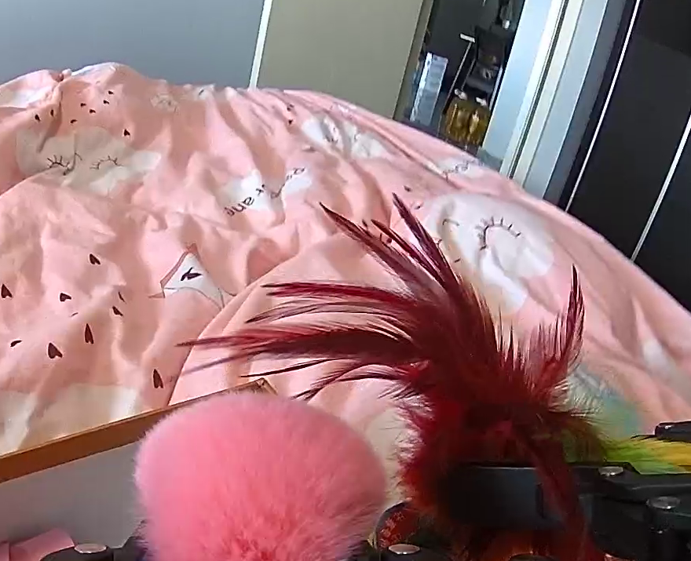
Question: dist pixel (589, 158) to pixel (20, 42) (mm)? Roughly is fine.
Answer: Around 2010 mm.

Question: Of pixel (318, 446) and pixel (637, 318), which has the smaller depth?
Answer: Pixel (318, 446).

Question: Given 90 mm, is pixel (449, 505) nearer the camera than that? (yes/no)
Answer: No.

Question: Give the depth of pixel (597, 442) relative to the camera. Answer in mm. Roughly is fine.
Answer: Around 148 mm.

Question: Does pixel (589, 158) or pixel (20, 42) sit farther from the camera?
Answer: Pixel (589, 158).

